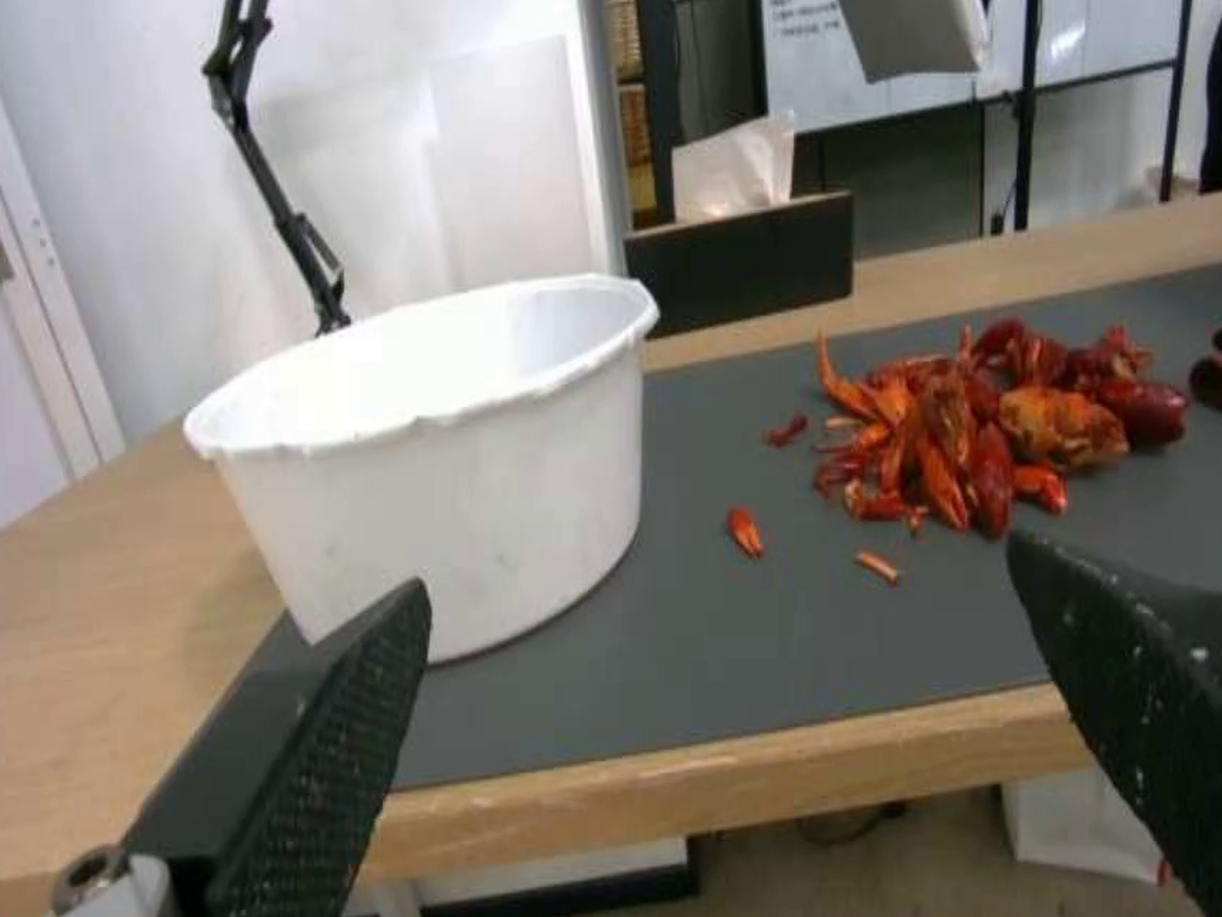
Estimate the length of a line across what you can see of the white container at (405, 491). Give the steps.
True span ≈ 18.0 cm
Edge pixels: (259, 548), (640, 400)
Span in the image = sqrt((640 - 259)^2 + (548 - 400)^2) = 409 px
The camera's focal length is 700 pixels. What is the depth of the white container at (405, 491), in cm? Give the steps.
Distance from the camera = focal length * true span / span in the image = 700 * 18.0 / 409 = 30.8 cm
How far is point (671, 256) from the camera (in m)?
0.705
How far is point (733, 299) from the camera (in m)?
0.720
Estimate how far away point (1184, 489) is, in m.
0.336
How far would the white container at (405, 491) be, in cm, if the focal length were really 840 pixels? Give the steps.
Distance from the camera = focal length * true span / span in the image = 840 * 18.0 / 409 = 37.0 cm
